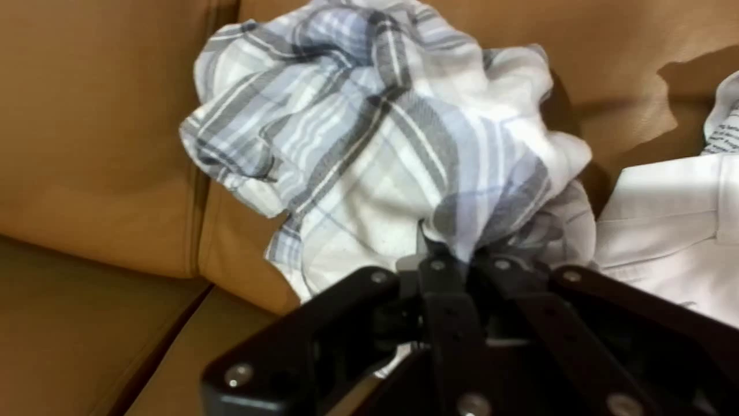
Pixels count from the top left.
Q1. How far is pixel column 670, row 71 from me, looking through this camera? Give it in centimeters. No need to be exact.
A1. 29 cm

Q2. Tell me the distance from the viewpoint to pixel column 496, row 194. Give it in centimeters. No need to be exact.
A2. 14 cm

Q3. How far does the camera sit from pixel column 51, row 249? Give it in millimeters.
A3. 474 mm

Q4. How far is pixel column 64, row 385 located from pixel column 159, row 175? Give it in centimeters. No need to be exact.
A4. 21 cm

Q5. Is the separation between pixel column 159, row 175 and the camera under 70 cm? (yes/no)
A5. Yes

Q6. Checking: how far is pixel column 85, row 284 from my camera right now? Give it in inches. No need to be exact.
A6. 18 in

